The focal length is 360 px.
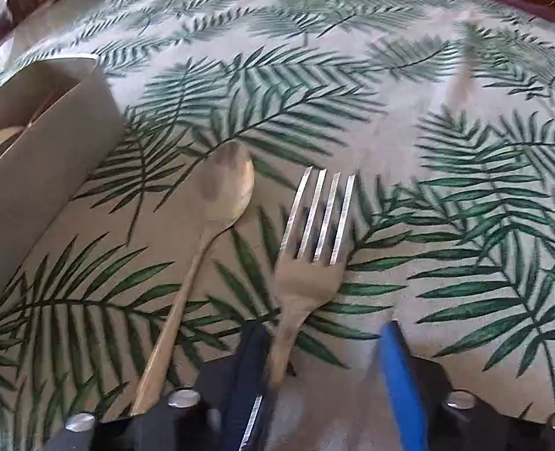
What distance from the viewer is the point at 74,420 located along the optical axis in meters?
0.07

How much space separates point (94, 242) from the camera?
0.16m

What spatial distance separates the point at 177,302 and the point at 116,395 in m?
0.05

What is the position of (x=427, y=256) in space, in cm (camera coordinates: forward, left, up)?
(14.0, -6.3, -1.3)

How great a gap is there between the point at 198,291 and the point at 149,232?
0.04m

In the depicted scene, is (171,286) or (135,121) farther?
(135,121)

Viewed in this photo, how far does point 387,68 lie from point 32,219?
0.828 feet

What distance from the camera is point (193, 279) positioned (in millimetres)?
145

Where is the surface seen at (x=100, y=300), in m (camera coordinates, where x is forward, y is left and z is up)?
(0.143, 0.081, -0.032)

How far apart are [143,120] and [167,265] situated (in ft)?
0.40

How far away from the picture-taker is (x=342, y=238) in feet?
0.48

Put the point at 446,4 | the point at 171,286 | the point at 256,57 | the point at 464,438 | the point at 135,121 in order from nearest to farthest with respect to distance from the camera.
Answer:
the point at 464,438
the point at 171,286
the point at 135,121
the point at 256,57
the point at 446,4

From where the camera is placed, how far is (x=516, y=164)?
0.545ft

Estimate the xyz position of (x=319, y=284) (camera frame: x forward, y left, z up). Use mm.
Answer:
(137, -16, -23)

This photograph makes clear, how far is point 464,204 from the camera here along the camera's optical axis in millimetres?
155

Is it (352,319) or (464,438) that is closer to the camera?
(464,438)

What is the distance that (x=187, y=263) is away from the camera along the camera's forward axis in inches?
5.93

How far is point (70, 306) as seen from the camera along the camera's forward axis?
0.469 feet

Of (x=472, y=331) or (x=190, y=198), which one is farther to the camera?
(x=190, y=198)

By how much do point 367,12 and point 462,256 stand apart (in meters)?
0.29

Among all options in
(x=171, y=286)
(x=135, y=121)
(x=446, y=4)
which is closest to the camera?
(x=171, y=286)

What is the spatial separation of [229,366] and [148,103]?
0.684 feet

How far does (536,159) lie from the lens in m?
0.17
